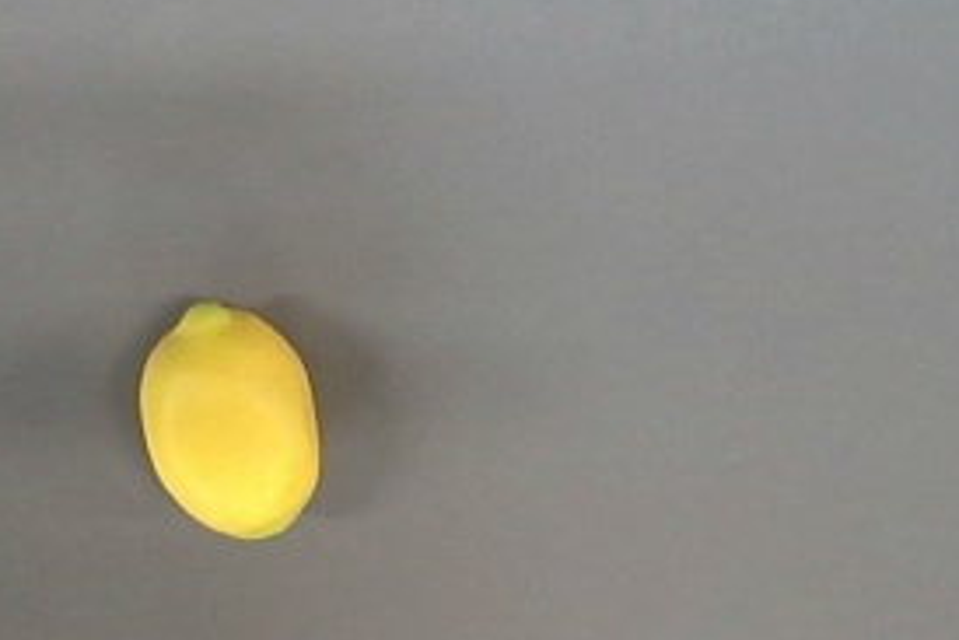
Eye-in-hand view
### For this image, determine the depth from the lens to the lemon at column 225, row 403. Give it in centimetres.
About 48.1 cm from the camera.

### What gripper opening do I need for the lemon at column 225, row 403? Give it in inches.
I'd estimate 2.5 in.

